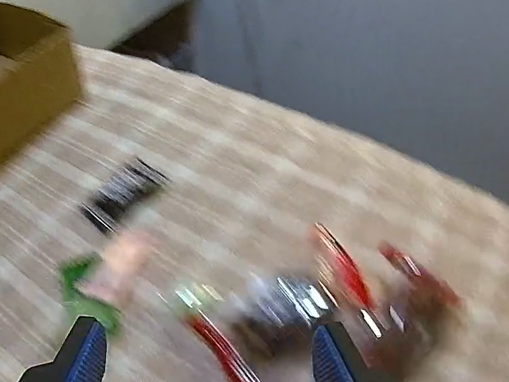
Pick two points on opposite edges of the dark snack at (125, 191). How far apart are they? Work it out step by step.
True size ≈ 5.0 cm
Opposite edges: (92, 222), (152, 168)
Apparent size = √((152 − 92)² + (222 − 168)²) = 81 px
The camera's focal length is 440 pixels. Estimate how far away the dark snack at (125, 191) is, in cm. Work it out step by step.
Distance = focal length × true size ÷ apparent size = 440 × 5.0 ÷ 81 = 27.2 cm
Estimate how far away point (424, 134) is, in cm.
67.8
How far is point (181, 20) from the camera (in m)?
0.787
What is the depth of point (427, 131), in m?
0.671
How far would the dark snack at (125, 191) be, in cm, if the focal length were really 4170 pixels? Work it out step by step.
Distance = focal length × true size ÷ apparent size = 4170 × 5.0 ÷ 81 = 257.4 cm
